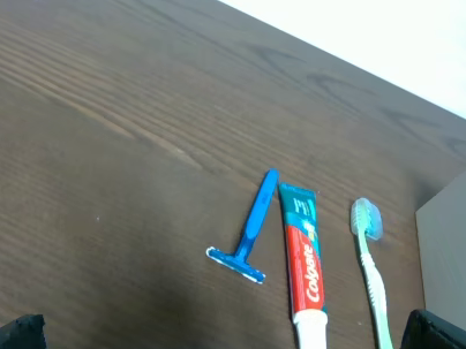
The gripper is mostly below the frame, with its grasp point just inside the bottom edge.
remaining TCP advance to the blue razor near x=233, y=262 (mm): 145
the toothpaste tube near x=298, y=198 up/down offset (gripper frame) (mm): down by 65
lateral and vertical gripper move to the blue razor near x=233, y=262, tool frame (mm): right by 12 / down by 81
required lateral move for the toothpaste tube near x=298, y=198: right
